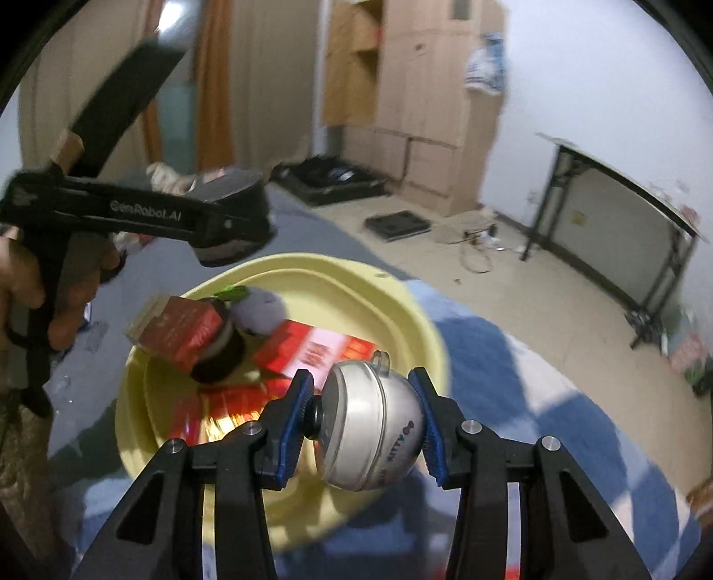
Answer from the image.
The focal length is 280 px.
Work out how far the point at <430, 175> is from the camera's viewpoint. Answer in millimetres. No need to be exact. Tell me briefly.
About 1544 mm.

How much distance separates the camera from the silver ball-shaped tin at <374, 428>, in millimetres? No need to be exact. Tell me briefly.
Roughly 84 mm.

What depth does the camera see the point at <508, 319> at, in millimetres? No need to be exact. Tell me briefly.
Close to 1007 mm.

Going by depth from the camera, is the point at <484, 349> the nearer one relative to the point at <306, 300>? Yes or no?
Yes

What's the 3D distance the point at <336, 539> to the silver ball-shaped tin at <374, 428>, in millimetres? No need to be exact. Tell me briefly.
Around 136 mm.

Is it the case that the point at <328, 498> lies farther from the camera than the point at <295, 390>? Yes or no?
Yes

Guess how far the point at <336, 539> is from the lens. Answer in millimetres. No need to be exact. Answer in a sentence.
The camera is 140 mm from the point at <336, 539>.

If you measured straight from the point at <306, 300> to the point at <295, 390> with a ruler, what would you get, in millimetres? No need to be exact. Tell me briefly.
Estimated: 218 mm.

